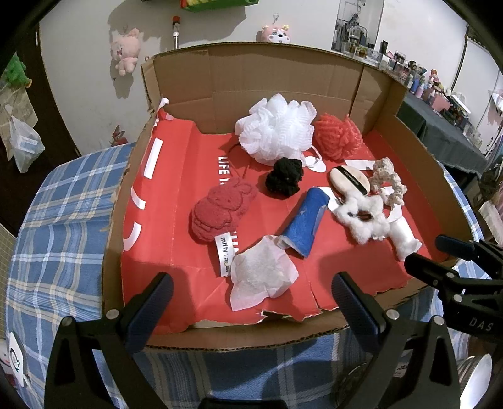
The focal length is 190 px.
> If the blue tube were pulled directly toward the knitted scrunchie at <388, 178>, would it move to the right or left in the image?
Right
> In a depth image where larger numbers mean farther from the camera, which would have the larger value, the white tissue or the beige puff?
The beige puff
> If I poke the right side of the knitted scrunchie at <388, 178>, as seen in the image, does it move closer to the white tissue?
Yes
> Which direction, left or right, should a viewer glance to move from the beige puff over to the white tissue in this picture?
Left
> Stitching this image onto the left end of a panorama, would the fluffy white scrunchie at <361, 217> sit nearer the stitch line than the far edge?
Yes
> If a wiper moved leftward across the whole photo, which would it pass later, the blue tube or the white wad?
The blue tube
